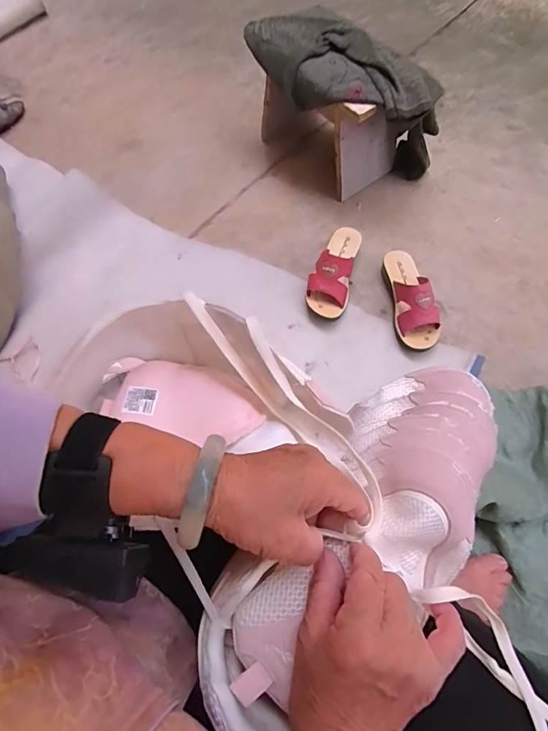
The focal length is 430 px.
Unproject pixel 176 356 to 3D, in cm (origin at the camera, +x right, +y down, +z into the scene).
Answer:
(-8.4, -0.8, 36.9)

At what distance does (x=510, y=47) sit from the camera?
4.099 ft

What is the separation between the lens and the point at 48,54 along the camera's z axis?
1.327 meters

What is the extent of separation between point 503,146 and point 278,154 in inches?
22.02

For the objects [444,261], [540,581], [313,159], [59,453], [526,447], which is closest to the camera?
[59,453]

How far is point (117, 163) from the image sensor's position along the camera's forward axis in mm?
1062

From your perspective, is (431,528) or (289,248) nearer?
(431,528)

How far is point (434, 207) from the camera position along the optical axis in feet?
3.226

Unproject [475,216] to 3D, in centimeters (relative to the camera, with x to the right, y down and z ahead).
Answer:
(45.1, -33.2, 97.2)

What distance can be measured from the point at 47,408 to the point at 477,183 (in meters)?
1.092

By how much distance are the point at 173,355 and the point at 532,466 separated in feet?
2.143

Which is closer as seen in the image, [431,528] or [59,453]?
[59,453]

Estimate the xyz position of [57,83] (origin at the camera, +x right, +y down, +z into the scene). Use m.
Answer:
(-0.625, -0.812, 1.246)

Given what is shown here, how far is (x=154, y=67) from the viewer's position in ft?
4.021

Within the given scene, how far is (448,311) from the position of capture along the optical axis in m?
0.885

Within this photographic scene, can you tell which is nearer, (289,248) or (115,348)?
(115,348)

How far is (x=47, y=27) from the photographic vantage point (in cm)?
135.6

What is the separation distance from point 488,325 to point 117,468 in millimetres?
827

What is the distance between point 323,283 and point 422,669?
708 mm

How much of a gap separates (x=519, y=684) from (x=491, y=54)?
151.5cm

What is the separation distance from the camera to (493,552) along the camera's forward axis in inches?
27.18

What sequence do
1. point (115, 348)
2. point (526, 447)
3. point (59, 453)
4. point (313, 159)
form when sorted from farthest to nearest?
point (313, 159), point (526, 447), point (115, 348), point (59, 453)

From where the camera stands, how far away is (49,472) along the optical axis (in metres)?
0.222
